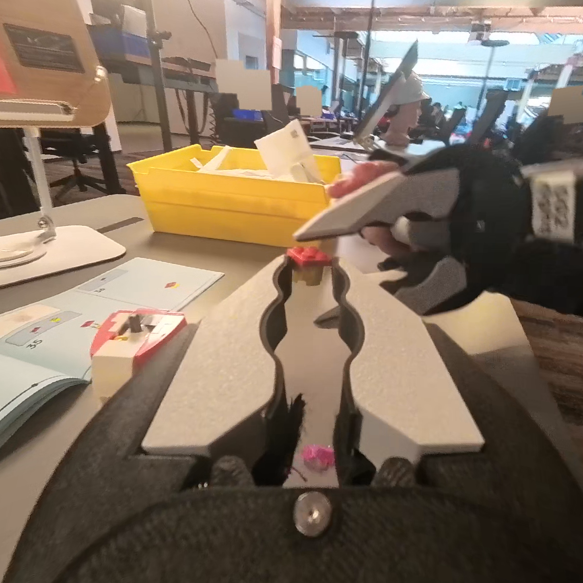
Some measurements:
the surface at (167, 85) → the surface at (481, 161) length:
264.5 centimeters
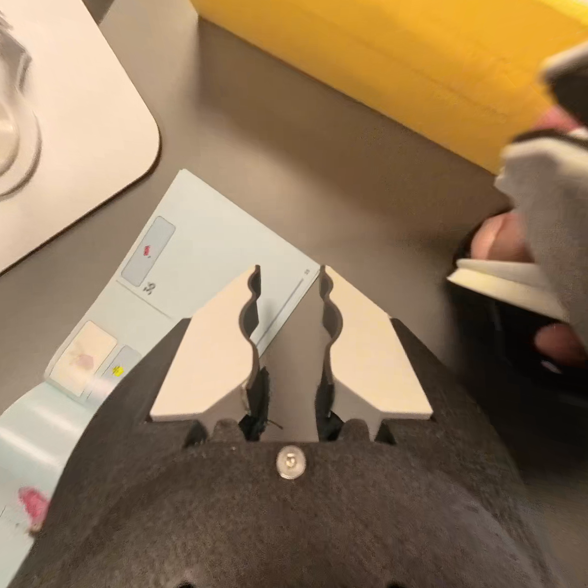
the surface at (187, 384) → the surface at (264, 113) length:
18.7 centimeters
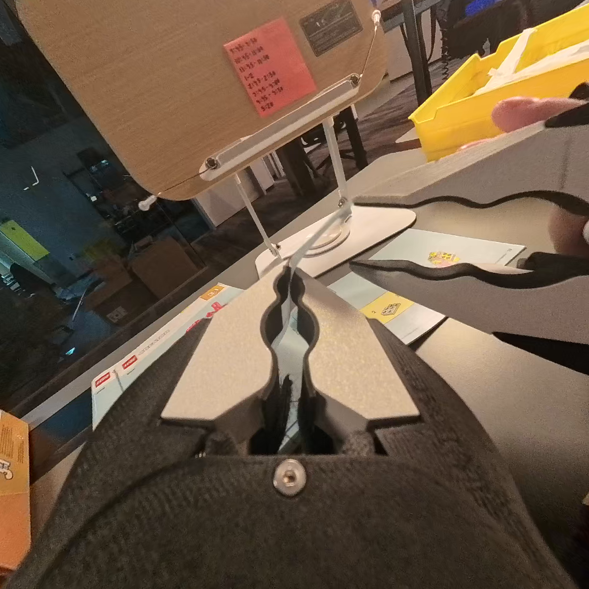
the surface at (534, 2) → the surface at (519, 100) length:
213.1 centimeters
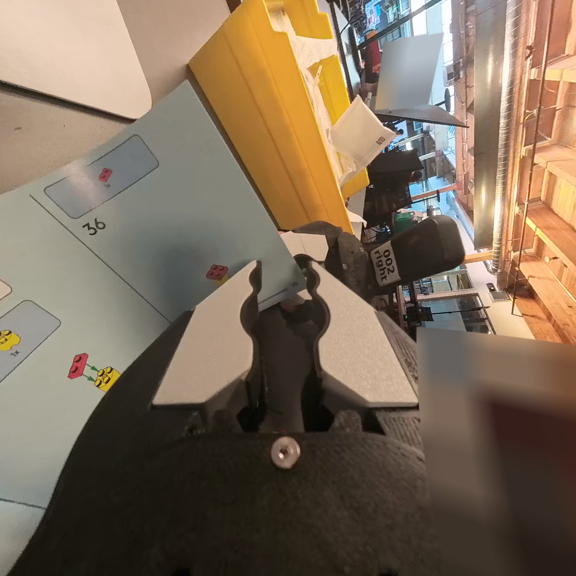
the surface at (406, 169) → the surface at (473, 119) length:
510.6 centimeters
